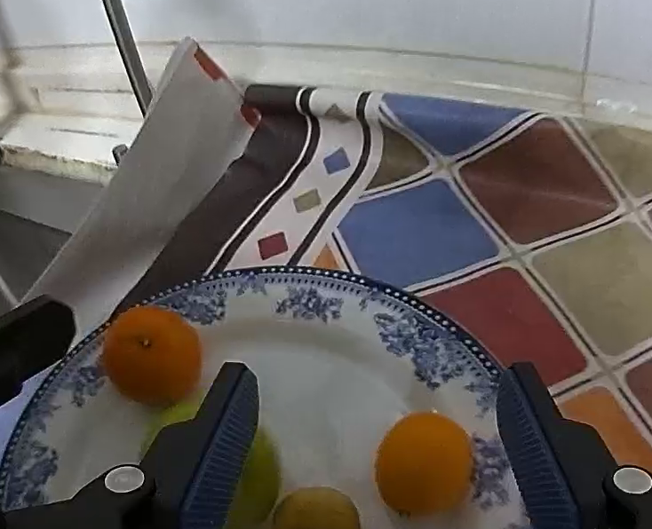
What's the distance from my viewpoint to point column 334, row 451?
20.1 centimetres.

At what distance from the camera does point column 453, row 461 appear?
16.7 centimetres.

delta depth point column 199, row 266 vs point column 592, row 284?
4.7 centimetres.

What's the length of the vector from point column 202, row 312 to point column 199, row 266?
4.1 centimetres.

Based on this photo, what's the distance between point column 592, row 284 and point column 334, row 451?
14.2 centimetres.

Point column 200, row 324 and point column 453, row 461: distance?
13.2 centimetres.

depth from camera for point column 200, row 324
24.7 centimetres.

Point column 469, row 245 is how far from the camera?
26.8 centimetres.

